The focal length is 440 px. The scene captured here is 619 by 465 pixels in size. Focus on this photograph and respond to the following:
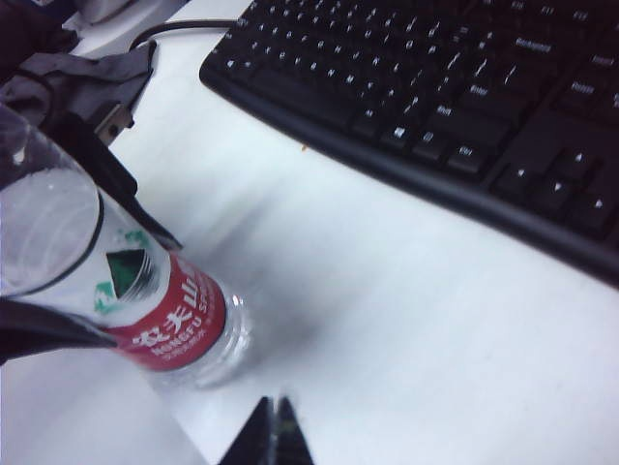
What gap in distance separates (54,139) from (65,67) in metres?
0.314

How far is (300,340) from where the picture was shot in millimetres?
244

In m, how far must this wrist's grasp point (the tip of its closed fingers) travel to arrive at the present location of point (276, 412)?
0.144

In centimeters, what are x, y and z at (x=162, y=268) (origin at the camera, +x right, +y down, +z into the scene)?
(-6.2, 1.5, 17.7)

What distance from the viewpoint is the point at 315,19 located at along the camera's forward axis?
13.27 inches

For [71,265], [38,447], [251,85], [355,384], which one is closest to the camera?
[71,265]

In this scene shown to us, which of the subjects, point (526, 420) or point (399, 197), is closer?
point (526, 420)

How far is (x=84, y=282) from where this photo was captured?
150 mm

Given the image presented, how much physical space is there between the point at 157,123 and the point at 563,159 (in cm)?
32.0

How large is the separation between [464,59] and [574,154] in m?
0.090

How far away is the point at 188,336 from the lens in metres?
0.197

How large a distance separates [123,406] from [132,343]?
104 millimetres

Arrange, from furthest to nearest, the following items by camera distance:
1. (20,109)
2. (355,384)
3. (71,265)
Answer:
(20,109) > (355,384) > (71,265)

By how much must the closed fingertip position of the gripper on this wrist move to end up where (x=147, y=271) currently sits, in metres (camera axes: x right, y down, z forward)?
(-0.055, -0.022, 0.073)

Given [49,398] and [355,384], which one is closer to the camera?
[355,384]

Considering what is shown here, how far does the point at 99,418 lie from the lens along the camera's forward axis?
263 mm

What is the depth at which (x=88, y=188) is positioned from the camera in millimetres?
150

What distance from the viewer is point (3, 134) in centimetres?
12.9

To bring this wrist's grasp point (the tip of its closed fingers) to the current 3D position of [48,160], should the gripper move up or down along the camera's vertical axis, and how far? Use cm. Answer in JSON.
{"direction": "up", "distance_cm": 5.9}

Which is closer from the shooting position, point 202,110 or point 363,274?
point 363,274

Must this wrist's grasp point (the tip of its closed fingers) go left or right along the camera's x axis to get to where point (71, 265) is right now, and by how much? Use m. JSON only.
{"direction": "left", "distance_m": 0.071}

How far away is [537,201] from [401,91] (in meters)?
0.108

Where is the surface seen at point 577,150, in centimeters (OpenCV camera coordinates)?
(12.5, -3.8, 21.0)

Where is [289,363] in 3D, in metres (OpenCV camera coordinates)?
(-0.014, 0.072, 0.239)

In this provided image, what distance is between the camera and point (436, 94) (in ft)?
0.849

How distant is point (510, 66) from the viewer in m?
0.246

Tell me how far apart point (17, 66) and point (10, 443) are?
1.325 feet
